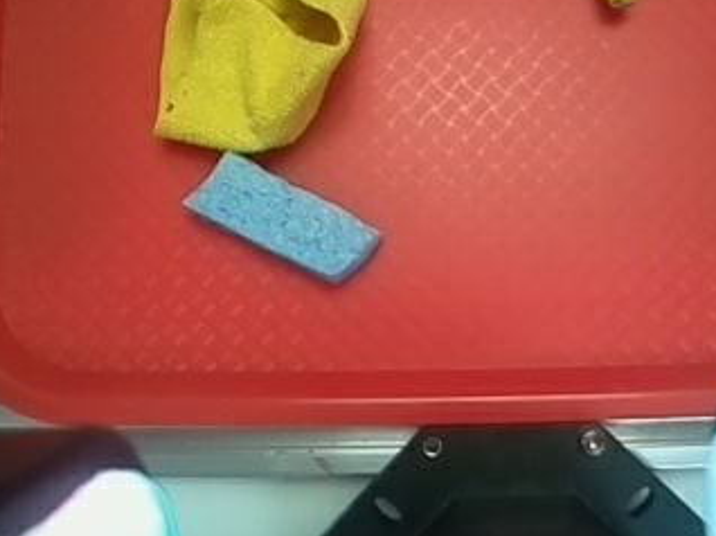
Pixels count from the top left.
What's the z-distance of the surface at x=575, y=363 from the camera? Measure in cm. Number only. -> 27.8
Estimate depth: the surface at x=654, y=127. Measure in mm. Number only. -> 276
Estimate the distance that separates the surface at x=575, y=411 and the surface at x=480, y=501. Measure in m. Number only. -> 0.050
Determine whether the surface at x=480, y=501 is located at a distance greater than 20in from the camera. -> no
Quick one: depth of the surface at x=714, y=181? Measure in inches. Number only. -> 10.8
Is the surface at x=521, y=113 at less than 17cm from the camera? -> no
